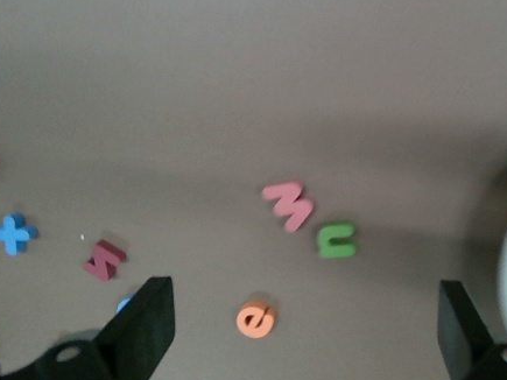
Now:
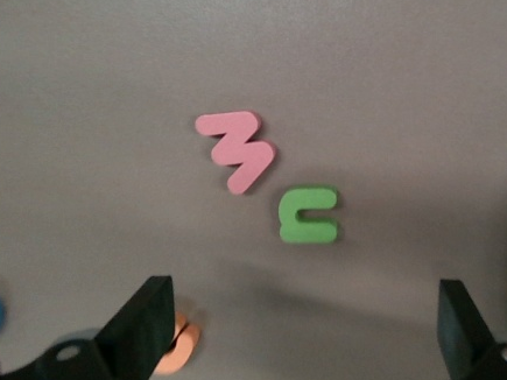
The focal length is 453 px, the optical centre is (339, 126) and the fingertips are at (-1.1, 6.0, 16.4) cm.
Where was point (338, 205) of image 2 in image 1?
[355, 233]
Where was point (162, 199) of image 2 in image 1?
[244, 238]
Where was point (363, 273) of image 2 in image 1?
[373, 272]
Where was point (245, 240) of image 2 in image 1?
[297, 258]
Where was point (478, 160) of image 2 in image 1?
[442, 197]
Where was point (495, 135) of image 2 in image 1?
[452, 181]
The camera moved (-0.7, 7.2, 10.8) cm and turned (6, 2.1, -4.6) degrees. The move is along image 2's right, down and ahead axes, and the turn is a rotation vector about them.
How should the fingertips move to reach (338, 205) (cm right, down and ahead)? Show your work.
Match in image 1: (355, 233)
Lens distortion: small
Without the rotation = (355, 233) rotated by (-6, -2.1, 4.6) degrees = (328, 285)
Parallax in y = 285 - 205 = 80 px
Pixels from centre = 285 - 126 = 159 px
Depth = (focal length · move down - pixels from centre · move ahead) / parallax = (453 · 7.2 - 159 · 10.8) / 80 = (3261.6 - 1717.2) / 80 = 1544.4 / 80 = 19.3 cm
Right of the camera = (x - centre x) · depth / focal length = (338 - 339) · 19.3 / 453 = 0.0 cm
Down from the camera = (y - centre y) · depth / focal length = (205 - 126) · 19.3 / 453 = 3.4 cm
Offset = (right, down, depth) - fingertips = (0.0, 3.4, 19.3) - (-1.1, 6.0, 16.4) = (1.1, -2.6, 2.9) cm
Between the fingers? no
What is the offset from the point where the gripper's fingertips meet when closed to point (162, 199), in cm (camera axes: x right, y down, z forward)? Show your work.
Match in image 1: (244, 238)
Lens distortion: small
Without the rotation = (244, 238) rotated by (-6, -2.1, 4.6) degrees = (212, 282)
Parallax in y = 282 - 199 = 83 px
Pixels from centre = 282 - 126 = 156 px
Depth = (focal length · move down - pixels from centre · move ahead) / parallax = (453 · 7.2 - 156 · 10.8) / 83 = (3261.6 - 1684.8) / 83 = 1576.8 / 83 = 19.0 cm
Right of the camera = (x - centre x) · depth / focal length = (162 - 339) · 19.0 / 453 = -7.4 cm
Down from the camera = (y - centre y) · depth / focal length = (199 - 126) · 19.0 / 453 = 3.1 cm
Offset = (right, down, depth) - fingertips = (-7.4, 3.1, 19.0) - (-1.1, 6.0, 16.4) = (-6.3, -2.9, 2.6) cm
Between the fingers? no
